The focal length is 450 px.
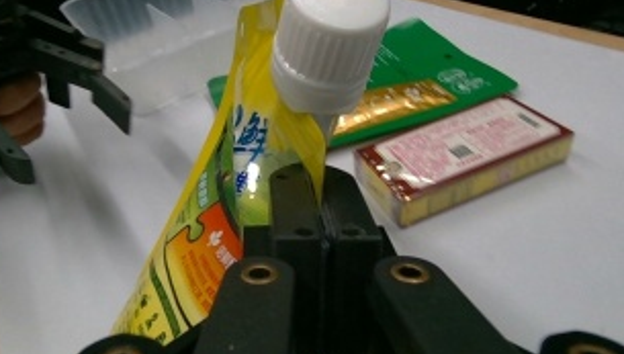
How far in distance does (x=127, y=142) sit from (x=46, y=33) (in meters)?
0.13

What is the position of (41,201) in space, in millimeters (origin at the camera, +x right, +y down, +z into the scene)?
(-216, 20, 336)

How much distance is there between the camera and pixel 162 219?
304 mm

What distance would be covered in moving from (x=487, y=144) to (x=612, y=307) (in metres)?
0.11

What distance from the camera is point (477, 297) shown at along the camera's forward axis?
0.768 feet

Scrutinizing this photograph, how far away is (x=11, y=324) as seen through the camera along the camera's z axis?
25.0 centimetres

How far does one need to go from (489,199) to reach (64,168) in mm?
335

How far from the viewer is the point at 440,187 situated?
0.27 m

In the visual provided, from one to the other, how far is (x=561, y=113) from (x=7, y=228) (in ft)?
1.39

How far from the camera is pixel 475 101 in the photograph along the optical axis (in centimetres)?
35.1

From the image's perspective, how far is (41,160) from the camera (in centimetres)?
38.0

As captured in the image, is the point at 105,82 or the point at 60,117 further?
the point at 60,117

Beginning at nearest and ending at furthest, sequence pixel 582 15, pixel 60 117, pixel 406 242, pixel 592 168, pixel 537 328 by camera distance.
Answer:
1. pixel 537 328
2. pixel 406 242
3. pixel 592 168
4. pixel 60 117
5. pixel 582 15

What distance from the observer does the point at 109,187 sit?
340 mm

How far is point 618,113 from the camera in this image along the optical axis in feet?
1.09

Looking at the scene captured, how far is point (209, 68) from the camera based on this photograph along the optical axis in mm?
436

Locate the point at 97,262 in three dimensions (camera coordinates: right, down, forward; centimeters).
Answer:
(-14.1, 5.6, 28.0)

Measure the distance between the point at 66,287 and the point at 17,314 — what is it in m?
0.03

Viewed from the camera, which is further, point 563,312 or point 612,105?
point 612,105

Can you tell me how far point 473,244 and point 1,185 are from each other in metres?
0.37

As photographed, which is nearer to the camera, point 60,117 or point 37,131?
point 37,131

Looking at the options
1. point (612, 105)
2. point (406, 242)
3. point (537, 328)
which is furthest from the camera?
point (612, 105)

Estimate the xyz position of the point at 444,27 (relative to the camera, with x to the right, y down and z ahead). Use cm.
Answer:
(13.8, -15.7, 47.7)
